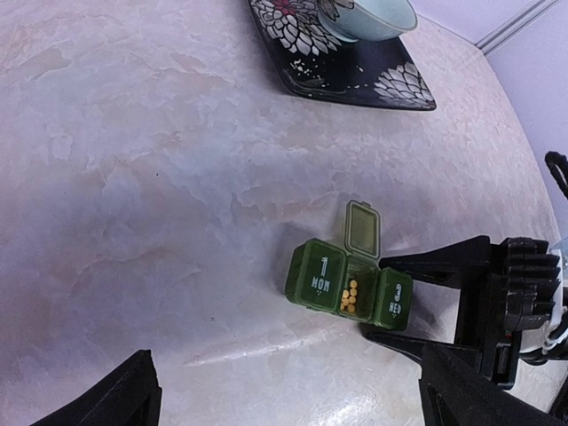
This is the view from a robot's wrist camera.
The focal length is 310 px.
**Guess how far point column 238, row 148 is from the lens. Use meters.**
Around 0.209 meters

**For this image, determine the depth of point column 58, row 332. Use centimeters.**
Around 12.8 centimeters

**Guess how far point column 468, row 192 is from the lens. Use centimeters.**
Around 32.1 centimeters

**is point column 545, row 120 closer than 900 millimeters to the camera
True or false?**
True

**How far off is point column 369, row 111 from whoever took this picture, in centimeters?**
Around 28.3 centimeters

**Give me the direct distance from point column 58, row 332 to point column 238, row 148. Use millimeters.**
Around 161 millimeters

